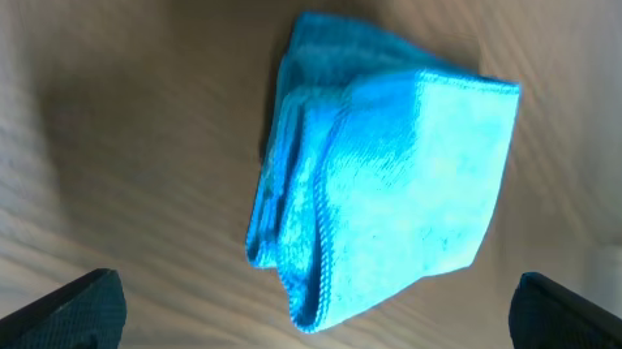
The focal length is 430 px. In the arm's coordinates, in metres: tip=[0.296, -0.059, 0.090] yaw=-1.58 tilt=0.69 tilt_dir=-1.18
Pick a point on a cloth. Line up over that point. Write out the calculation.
Cloth: at (384, 167)
Spot straight below the gripper: (160, 181)
Offset right in the picture ≈ 0.087 m
Offset up in the picture ≈ 0.003 m
Picture right, in the arm's axes = (cos(yaw), sin(yaw)) = (cos(-1.58), sin(-1.58)) = (-0.009, -1.000)
Picture up, in the arm's axes = (-sin(yaw), cos(yaw)) = (1.000, -0.009)
Move = offset right · picture right + offset up · picture up = 0.087 · (-0.009, -1.000) + 0.003 · (1.000, -0.009) = (0.002, -0.087) m
Target = tip + move = (0.296, -0.059) + (0.002, -0.087) = (0.298, -0.146) m
Distance to move = √(0.002² + (-0.087)²) = 0.087 m
Already lined up (within 0.02 m)? 0.087 ≥ 0.02, so no
